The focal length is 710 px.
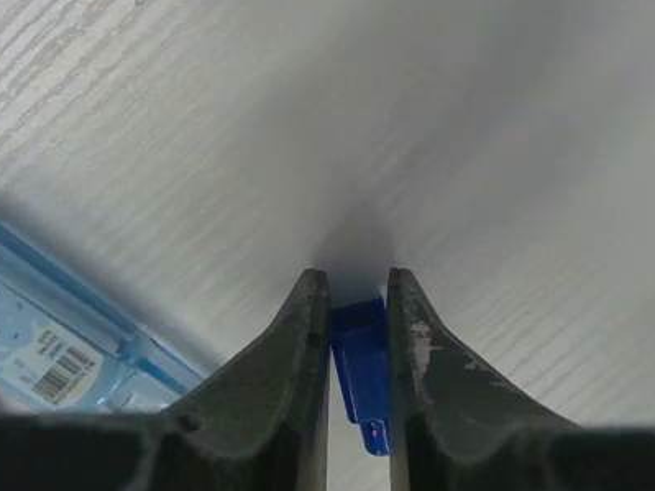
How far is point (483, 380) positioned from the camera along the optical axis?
9.0cm

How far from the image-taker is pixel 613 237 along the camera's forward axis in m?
0.15

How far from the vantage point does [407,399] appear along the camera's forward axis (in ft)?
0.28

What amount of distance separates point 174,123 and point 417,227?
53 mm

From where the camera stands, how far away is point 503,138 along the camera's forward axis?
14.2 cm

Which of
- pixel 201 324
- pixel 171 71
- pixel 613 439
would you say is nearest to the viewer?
pixel 613 439

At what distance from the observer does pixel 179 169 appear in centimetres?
14.0

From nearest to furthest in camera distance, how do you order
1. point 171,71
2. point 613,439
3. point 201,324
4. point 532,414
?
point 613,439
point 532,414
point 171,71
point 201,324

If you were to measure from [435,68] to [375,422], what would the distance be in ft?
0.25

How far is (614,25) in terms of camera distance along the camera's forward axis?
0.14 m

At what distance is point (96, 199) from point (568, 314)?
104 millimetres

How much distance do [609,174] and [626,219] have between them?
0.01 metres

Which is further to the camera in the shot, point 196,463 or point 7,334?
point 7,334

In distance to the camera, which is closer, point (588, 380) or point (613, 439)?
point (613, 439)

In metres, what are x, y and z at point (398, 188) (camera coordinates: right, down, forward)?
(0.015, -0.012, 0.145)

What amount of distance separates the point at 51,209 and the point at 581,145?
10.8cm

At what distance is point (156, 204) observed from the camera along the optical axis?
0.466ft

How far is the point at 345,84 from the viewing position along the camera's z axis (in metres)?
0.14

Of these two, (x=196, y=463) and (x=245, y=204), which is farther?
(x=245, y=204)

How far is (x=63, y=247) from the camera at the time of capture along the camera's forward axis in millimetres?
144

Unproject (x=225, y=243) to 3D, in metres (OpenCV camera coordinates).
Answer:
(-0.020, -0.001, 0.146)

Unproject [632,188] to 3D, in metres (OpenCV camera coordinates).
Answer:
(0.066, -0.012, 0.149)
